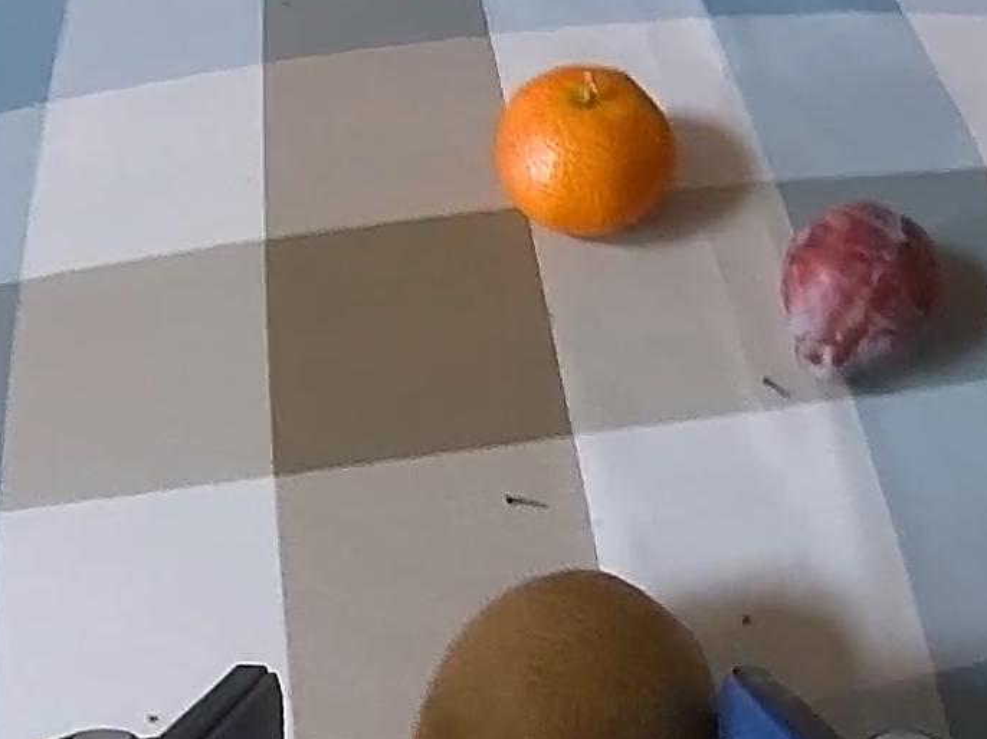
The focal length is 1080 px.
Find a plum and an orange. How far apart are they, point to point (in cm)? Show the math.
Plum: pixel (861, 282), depth ~ 21.2 cm
Orange: pixel (580, 134), depth ~ 22.9 cm
Difference in the image plane ~ 6.7 cm
Depth difference = 22.9 - 21.2 = 1.7 cm
Total distance = sqrt(difference in the image plane**2 + depth difference**2) = sqrt(6.7**2 + 1.7**2) = 6.9 cm
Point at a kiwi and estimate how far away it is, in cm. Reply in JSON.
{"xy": [564, 718], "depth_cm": 13.8}
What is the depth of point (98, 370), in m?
0.236
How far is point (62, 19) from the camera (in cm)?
29.5
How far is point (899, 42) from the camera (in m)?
0.287
